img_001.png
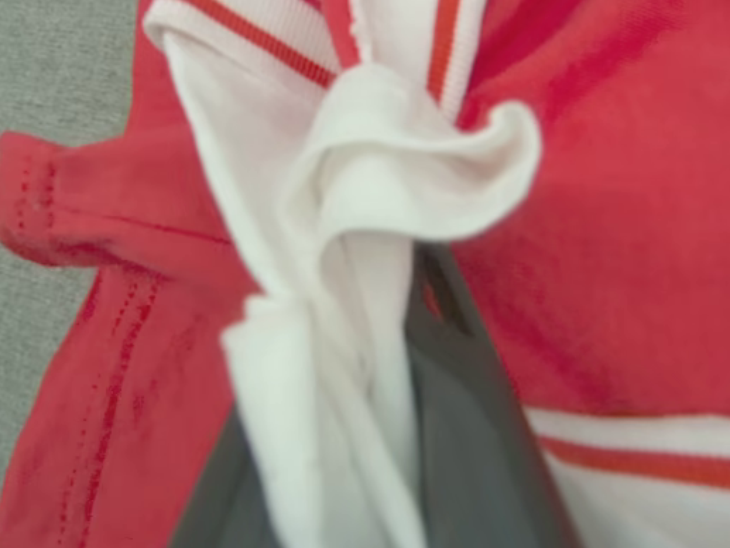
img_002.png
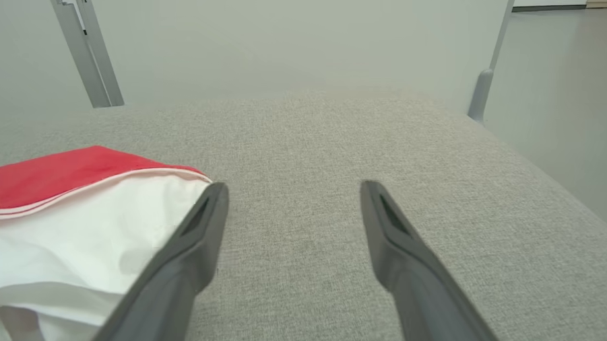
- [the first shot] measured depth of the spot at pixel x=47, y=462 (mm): 152
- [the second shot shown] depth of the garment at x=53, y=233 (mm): 176
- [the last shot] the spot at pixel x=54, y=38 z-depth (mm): 662
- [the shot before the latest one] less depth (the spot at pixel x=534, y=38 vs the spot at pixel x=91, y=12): spot at pixel x=534, y=38
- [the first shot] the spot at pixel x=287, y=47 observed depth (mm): 106
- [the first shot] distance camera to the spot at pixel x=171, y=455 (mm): 145
